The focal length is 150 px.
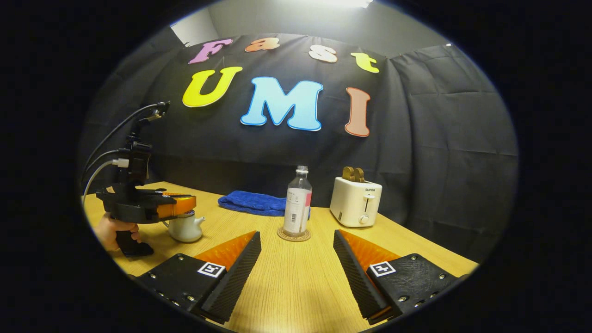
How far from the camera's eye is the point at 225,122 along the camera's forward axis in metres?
0.577

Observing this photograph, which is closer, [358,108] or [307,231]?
[307,231]

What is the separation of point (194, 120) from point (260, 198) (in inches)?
21.37

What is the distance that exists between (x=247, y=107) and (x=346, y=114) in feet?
1.558

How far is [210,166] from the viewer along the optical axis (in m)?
0.591

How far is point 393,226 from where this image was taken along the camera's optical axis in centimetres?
41.6

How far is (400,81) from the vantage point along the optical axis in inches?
26.65

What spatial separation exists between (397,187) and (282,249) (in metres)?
0.692

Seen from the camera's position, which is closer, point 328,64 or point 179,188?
point 179,188

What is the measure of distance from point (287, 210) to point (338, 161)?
0.407m

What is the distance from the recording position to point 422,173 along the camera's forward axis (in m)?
0.554

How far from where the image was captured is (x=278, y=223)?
0.419 meters

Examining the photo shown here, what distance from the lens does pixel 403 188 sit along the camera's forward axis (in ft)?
2.142

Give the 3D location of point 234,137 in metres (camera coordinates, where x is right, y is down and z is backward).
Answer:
(-0.272, -0.165, -0.586)

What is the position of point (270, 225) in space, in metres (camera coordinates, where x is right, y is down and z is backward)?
(-0.078, 0.184, -0.404)

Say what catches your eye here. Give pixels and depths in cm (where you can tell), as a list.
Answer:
- round coaster (305,237): 34.2 cm
- white toaster (356,208): 40.2 cm
- wooden table (286,286)
- small white teapot (185,230): 20.6 cm
- folded blue towel (252,203): 48.0 cm
- clear water bottle (297,203)

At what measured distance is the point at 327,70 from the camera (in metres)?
0.647
